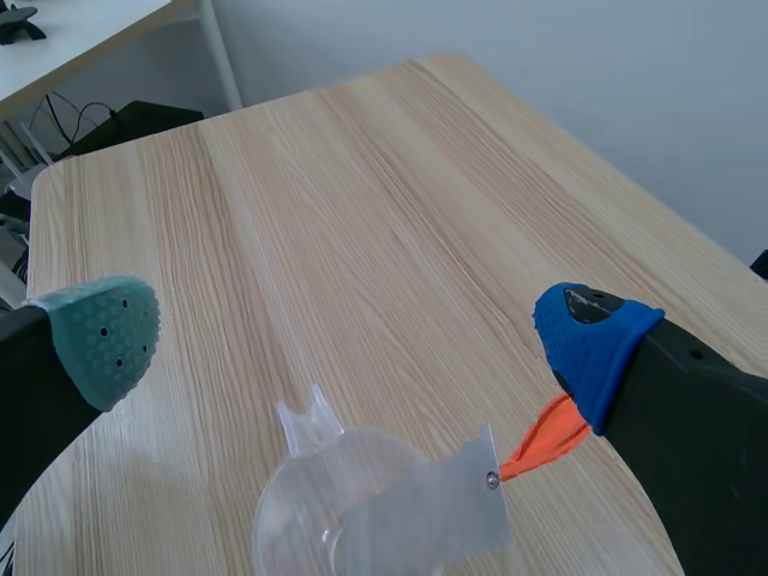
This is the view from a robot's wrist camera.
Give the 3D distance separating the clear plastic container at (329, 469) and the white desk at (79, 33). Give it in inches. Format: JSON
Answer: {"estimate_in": 36}
